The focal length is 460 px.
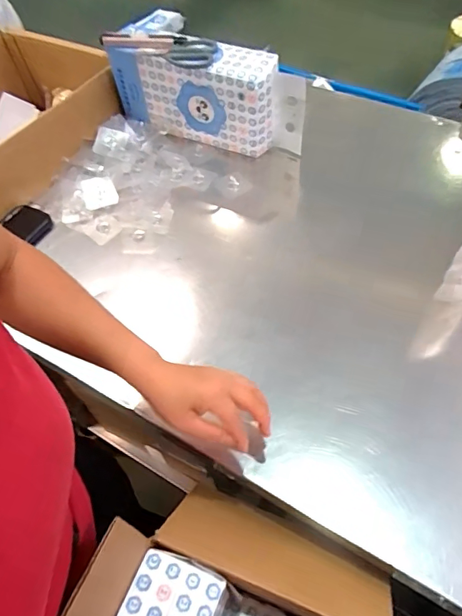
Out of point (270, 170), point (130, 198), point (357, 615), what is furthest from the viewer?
point (270, 170)

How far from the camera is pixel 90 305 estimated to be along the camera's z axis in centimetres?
47.9

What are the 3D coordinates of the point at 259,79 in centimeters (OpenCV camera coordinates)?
(4.8, -38.1, 75.7)

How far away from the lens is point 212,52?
79.8 cm

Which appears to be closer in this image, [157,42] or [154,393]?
[154,393]

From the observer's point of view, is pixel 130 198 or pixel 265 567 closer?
pixel 265 567

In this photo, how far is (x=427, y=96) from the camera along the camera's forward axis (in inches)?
66.84

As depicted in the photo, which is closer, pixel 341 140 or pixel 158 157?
pixel 158 157

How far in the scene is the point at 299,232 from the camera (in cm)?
80.7

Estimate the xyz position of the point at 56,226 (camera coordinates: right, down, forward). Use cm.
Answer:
(-30.8, -14.4, 81.8)

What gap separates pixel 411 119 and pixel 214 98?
0.416 meters

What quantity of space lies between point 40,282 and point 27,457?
230mm

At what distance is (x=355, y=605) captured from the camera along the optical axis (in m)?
0.468

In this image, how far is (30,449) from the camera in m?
0.278

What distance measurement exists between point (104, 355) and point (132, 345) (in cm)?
3.0

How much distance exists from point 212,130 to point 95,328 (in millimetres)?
545

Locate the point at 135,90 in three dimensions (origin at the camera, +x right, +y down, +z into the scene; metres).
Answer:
(-0.185, -0.421, 0.888)

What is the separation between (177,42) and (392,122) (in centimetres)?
46.5

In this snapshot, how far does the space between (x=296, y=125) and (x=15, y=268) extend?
0.581 m

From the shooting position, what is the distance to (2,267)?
1.472 feet

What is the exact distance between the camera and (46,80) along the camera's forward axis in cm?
110.6

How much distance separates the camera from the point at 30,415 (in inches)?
11.34

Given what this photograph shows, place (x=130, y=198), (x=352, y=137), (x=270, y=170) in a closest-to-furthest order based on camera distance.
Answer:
(x=130, y=198) < (x=270, y=170) < (x=352, y=137)
